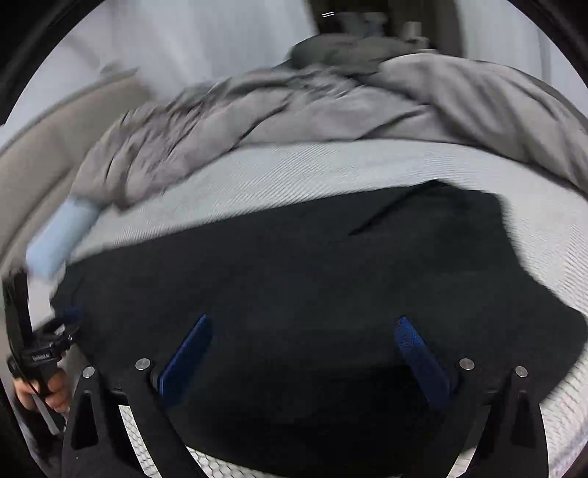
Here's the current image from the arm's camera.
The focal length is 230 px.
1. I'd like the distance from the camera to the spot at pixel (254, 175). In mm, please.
505
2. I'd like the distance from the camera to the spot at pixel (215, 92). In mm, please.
675
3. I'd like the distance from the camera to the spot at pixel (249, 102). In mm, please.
610
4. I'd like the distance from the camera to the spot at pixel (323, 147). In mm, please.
527
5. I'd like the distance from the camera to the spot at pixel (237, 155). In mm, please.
637
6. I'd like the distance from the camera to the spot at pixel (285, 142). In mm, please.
586
